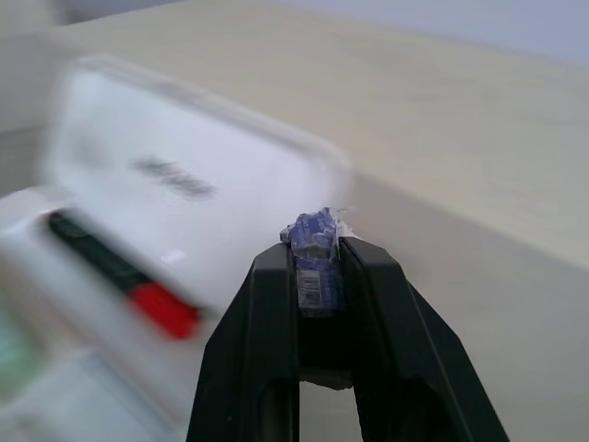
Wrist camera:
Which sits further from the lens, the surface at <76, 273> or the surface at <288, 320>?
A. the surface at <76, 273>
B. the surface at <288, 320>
A. the surface at <76, 273>
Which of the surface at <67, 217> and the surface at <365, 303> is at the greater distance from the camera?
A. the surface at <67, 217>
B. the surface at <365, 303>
A. the surface at <67, 217>
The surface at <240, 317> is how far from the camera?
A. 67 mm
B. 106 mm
A. 67 mm
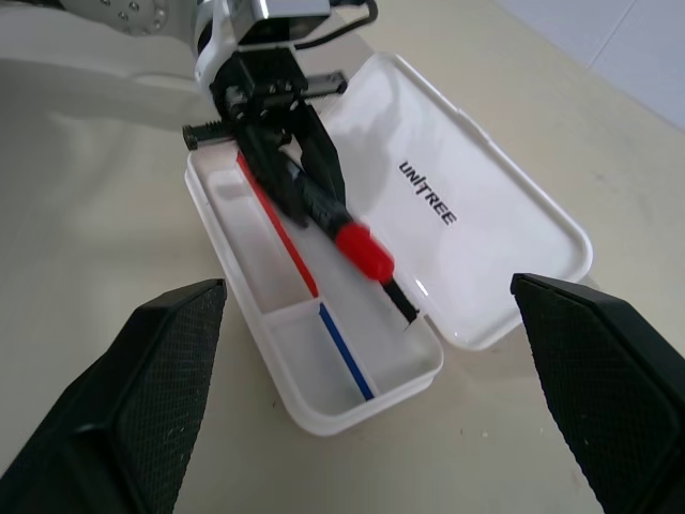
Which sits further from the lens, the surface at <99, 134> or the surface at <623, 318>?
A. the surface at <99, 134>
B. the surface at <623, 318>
A. the surface at <99, 134>
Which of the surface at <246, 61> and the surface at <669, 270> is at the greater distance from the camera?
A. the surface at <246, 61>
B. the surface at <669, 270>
B. the surface at <669, 270>
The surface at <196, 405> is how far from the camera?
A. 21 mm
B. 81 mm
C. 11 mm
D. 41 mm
B. 81 mm
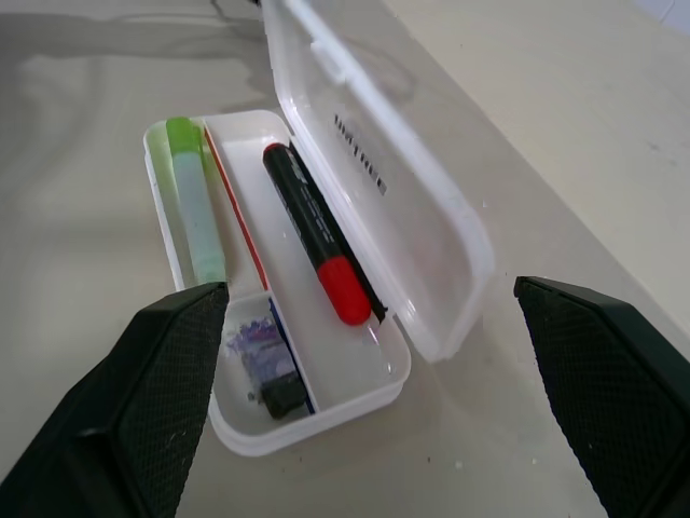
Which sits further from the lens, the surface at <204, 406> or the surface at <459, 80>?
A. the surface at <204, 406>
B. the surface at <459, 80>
B. the surface at <459, 80>
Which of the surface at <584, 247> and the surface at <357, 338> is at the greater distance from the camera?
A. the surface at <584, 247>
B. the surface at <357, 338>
A. the surface at <584, 247>
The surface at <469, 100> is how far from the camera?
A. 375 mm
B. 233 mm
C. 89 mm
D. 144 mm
A. 375 mm
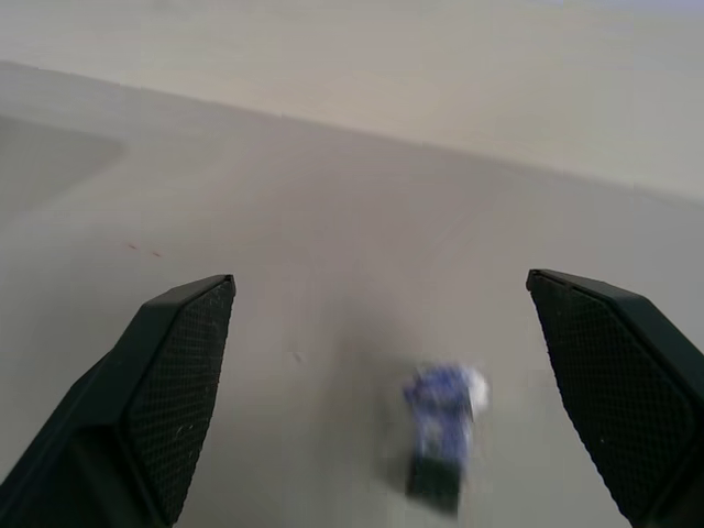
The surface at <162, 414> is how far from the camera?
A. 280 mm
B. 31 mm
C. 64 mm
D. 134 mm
C. 64 mm
